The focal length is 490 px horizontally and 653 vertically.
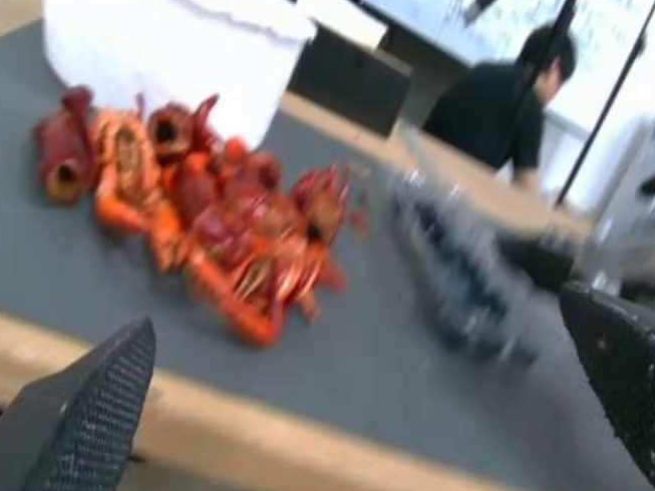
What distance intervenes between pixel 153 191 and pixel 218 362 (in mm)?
109

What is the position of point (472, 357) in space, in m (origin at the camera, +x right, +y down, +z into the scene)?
(0.101, 0.059, 0.339)

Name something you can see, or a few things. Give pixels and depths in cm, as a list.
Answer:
- container (464, 279): 36.5 cm

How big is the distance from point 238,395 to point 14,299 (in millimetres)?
100

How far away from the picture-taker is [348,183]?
0.494 m

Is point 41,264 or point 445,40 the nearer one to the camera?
point 41,264

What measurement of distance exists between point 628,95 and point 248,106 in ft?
9.900

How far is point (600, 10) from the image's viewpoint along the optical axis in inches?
99.54

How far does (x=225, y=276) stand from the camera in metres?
0.256

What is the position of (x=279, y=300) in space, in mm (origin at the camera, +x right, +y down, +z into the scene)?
(-26, 22, 256)

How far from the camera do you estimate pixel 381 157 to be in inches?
24.95

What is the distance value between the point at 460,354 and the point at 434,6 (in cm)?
240.5

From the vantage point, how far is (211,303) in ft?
0.839

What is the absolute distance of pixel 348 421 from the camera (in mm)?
237

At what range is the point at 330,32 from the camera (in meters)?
0.651

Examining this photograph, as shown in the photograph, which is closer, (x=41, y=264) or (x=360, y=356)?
(x=41, y=264)

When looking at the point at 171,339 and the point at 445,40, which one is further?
the point at 445,40

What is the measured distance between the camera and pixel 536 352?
37.1cm
